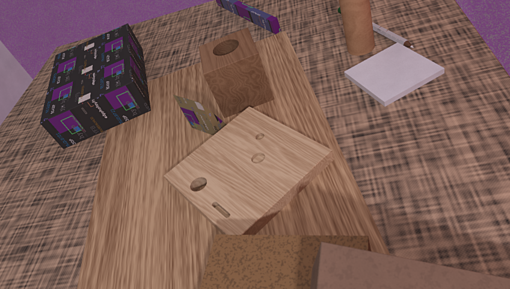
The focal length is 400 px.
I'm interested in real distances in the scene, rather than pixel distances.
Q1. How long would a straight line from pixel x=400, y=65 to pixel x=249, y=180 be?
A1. 0.200 meters

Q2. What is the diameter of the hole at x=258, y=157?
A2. 0.013 meters

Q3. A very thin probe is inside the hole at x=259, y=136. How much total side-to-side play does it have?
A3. 0.009 meters

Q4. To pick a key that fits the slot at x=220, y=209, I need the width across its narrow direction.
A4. 0.005 meters

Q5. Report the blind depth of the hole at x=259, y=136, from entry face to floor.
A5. 0.004 meters

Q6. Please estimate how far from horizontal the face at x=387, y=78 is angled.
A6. 0°

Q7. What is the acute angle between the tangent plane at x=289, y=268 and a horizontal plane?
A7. 0°

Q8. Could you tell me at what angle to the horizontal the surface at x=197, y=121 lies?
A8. 90°

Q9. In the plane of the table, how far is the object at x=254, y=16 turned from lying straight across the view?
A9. 58°

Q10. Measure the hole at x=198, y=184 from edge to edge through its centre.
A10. 0.017 meters

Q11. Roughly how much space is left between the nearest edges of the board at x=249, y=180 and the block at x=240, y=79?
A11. 0.012 meters

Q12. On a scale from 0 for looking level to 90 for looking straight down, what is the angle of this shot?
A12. 42°

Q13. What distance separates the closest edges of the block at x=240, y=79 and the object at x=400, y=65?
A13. 0.080 meters

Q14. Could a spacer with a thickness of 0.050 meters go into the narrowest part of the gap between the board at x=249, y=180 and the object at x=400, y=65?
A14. yes

